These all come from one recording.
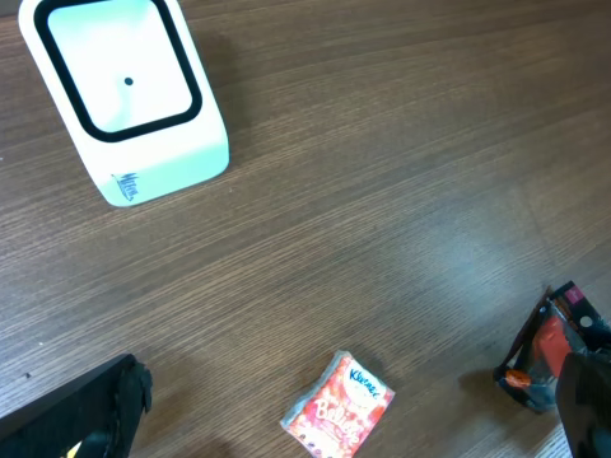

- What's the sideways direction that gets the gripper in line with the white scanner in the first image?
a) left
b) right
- a
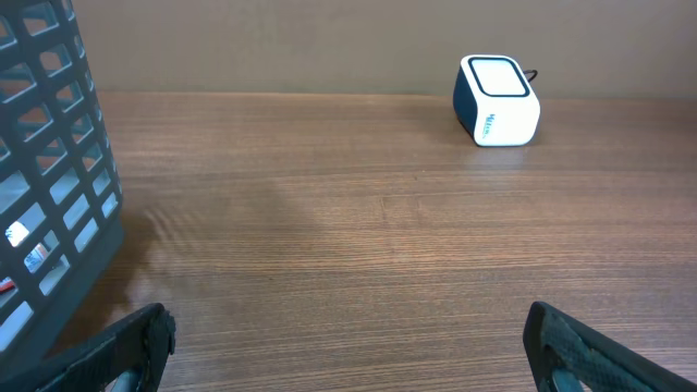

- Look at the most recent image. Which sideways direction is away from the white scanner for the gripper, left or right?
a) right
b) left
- b
